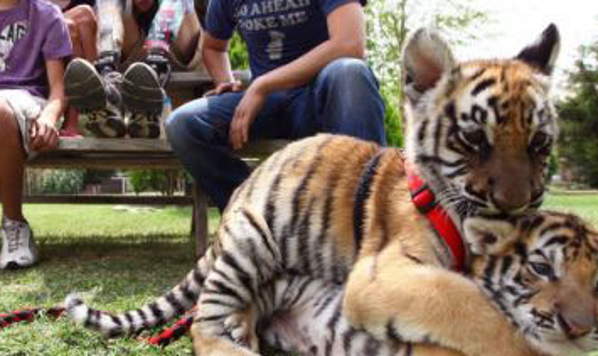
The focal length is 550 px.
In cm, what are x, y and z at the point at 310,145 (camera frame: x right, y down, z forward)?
(5, -15, 246)

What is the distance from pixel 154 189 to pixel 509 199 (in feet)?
44.2

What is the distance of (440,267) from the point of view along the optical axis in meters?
1.71

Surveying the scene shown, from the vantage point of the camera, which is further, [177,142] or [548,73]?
[177,142]

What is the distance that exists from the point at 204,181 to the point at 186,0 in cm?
178

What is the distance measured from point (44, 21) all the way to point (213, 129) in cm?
181

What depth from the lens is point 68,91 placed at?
3.40m

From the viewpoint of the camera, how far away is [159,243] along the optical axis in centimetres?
544

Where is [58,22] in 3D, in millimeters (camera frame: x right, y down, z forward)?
(-1894, -1218, 4049)

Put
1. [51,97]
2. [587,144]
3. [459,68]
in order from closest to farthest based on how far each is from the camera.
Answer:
1. [459,68]
2. [51,97]
3. [587,144]

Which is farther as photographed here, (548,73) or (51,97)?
(51,97)

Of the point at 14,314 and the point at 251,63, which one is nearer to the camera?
the point at 14,314

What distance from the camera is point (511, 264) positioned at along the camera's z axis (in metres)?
1.57

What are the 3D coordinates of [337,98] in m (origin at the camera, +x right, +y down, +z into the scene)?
(0.21, -0.45, 3.09)

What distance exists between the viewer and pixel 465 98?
5.97 feet

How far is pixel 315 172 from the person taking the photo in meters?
2.28

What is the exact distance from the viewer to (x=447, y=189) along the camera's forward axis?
1815 mm

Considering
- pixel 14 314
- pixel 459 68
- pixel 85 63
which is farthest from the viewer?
pixel 85 63

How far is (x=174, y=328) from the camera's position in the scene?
2194 mm

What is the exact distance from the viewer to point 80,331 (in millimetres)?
2221

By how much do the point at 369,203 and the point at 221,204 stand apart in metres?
1.72

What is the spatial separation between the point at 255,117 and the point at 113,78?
122cm

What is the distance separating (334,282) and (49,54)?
3092 mm
